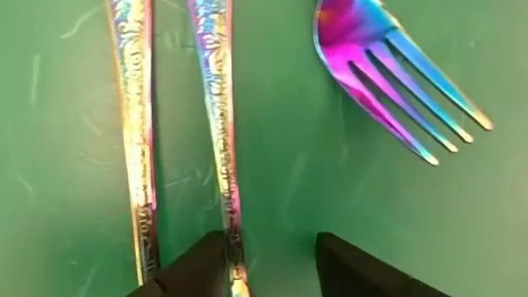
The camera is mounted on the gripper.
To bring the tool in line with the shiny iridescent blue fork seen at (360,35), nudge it right.
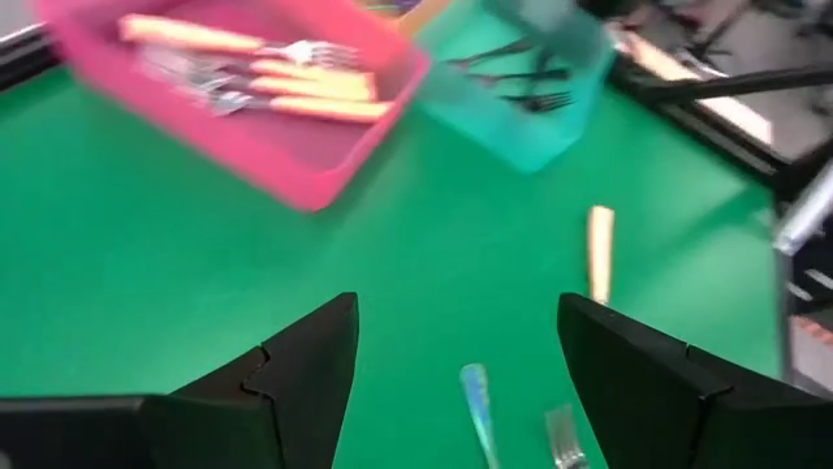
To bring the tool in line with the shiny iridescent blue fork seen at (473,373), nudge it right.
